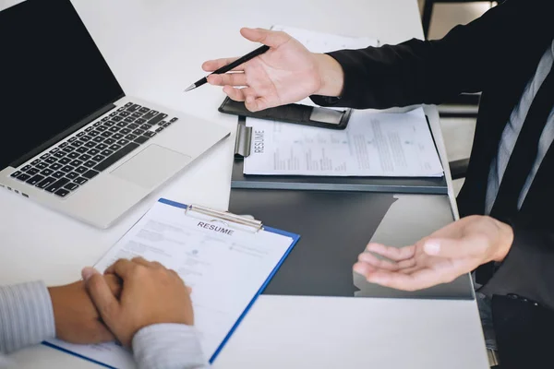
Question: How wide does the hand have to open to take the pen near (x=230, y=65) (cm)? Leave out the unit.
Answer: 0.8

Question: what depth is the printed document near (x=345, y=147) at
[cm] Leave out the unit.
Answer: 126.5

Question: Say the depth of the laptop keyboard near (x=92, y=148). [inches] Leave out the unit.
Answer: 48.9

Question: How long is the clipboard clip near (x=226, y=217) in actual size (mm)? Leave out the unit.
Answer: 103

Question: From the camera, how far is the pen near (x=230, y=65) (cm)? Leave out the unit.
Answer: 127.1

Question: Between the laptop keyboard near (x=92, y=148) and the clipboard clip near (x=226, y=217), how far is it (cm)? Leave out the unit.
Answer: 24.6

